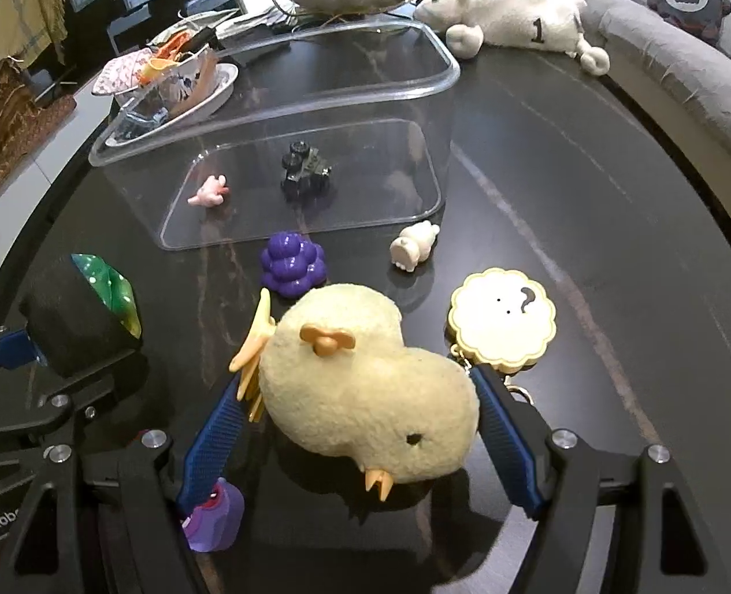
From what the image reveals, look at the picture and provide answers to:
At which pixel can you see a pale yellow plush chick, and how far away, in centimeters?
(370, 389), 9.3 centimeters

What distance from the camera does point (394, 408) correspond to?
91 mm

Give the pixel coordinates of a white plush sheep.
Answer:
(508,17)

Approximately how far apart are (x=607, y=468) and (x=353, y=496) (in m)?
0.112

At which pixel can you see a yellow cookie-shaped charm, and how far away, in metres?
[503,320], 0.167 metres

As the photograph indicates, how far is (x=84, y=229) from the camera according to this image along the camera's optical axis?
0.284 meters

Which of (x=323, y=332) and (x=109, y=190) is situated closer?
(x=323, y=332)

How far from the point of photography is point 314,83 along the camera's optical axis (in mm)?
265

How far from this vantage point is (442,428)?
0.092 metres

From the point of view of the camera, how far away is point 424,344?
0.592 feet

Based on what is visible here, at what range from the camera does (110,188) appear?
318 millimetres

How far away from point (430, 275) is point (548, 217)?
97 mm

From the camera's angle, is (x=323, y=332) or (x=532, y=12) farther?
(x=532, y=12)

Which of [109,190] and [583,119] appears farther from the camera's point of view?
[109,190]

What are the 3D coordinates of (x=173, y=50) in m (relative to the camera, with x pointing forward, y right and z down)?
(0.335, -0.256, -0.321)

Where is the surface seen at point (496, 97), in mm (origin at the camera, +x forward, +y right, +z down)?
(311, 138, -206)

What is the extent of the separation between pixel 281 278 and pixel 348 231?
60 mm

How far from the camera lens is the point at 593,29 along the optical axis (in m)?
0.804

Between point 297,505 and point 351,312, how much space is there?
10.3 cm

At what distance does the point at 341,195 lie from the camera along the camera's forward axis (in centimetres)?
20.3
